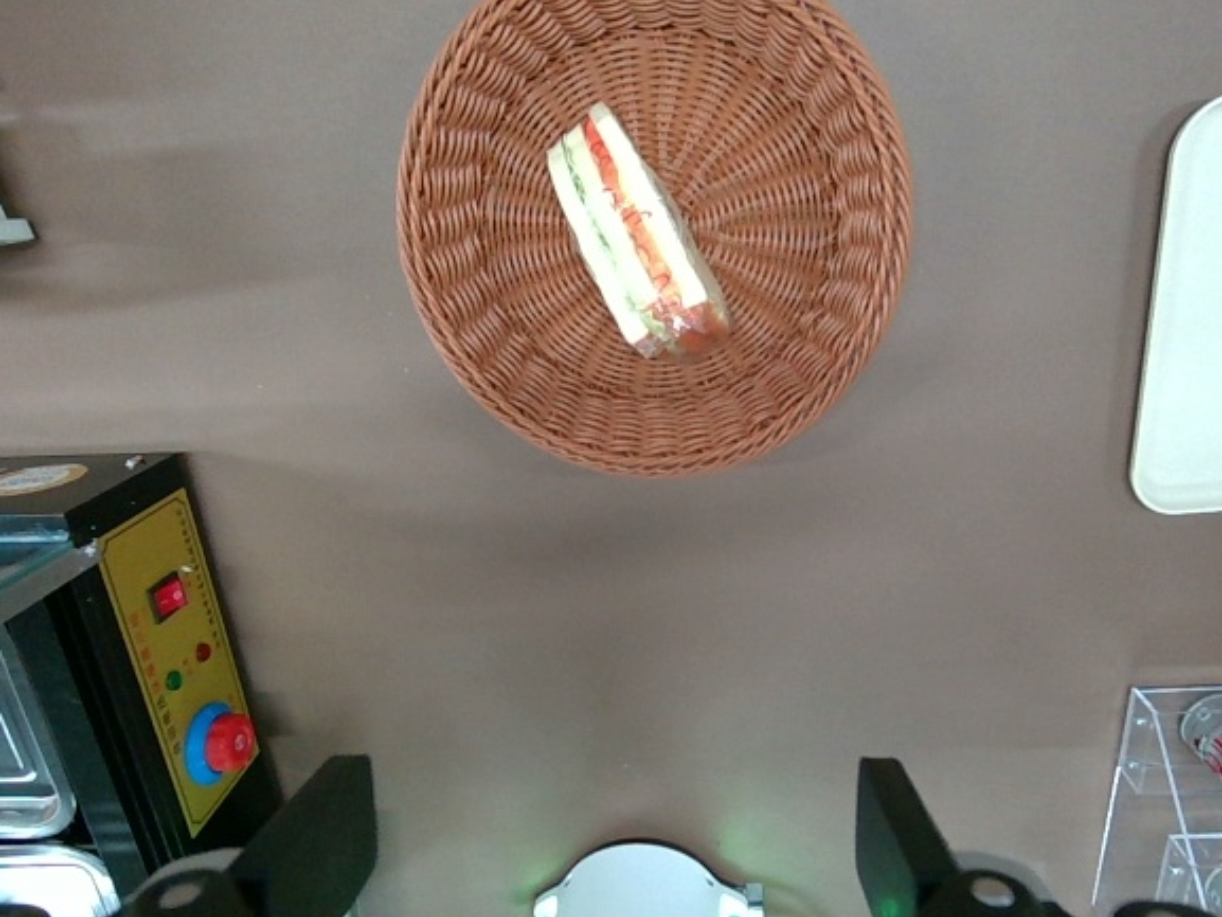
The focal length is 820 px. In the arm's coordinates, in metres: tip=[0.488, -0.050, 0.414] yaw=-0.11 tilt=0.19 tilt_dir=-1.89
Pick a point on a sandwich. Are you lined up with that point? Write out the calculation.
Sandwich: pixel (636, 234)
Where the gripper would land: (684, 376)
Gap right in the image: about -0.021 m
Gap up in the image: about 0.091 m
Image right, in the arm's axes = (cos(yaw), sin(yaw)) = (cos(-0.11), sin(-0.11)) = (0.994, -0.110)
Image up, in the arm's axes = (-sin(yaw), cos(yaw)) = (0.110, 0.994)
Move = gap right * image right + gap up * image up = -0.021 * (0.994, -0.110) + 0.091 * (0.110, 0.994) = (-0.011, 0.093) m
Goal = tip + move = (0.488, -0.050) + (-0.011, 0.093) = (0.477, 0.043) m
Distance to move = sqrt((-0.011)^2 + 0.093^2) = 0.094 m
Lined up (within 0.02 m)? 0.094 >= 0.02, so no
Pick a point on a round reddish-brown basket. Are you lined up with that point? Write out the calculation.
Round reddish-brown basket: pixel (488, 392)
Where the gripper would land: (684, 376)
Gap right in the image: about -0.118 m
Gap up in the image: about -0.002 m
Image right, in the arm's axes = (cos(yaw), sin(yaw)) = (cos(-0.11), sin(-0.11)) = (0.994, -0.110)
Image up, in the arm's axes = (-sin(yaw), cos(yaw)) = (0.110, 0.994)
Move = gap right * image right + gap up * image up = -0.118 * (0.994, -0.110) + (-0.002) * (0.110, 0.994) = (-0.118, 0.011) m
Goal = tip + move = (0.488, -0.050) + (-0.118, 0.011) = (0.370, -0.039) m
Distance to move = sqrt((-0.118)^2 + 0.011^2) = 0.119 m
Lined up (within 0.02 m)? 0.119 >= 0.02, so no
